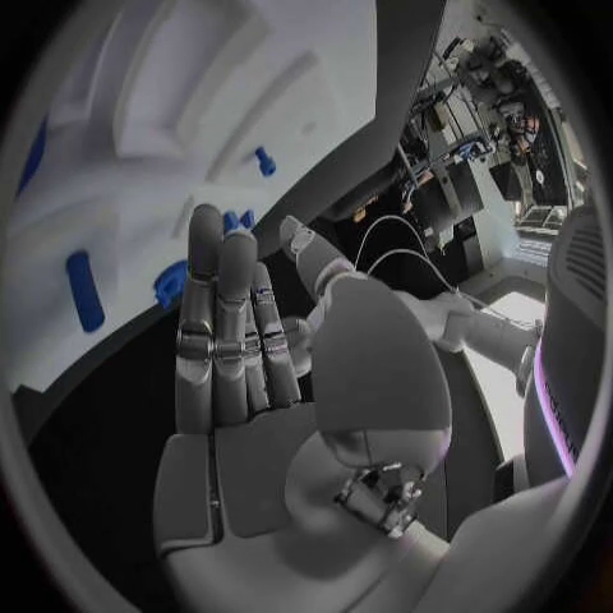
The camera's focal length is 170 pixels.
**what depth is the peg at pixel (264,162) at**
4.6 inches

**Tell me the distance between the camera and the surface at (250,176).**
5.9 inches

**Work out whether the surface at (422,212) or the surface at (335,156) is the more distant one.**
the surface at (422,212)

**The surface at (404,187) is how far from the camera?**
44.6 inches

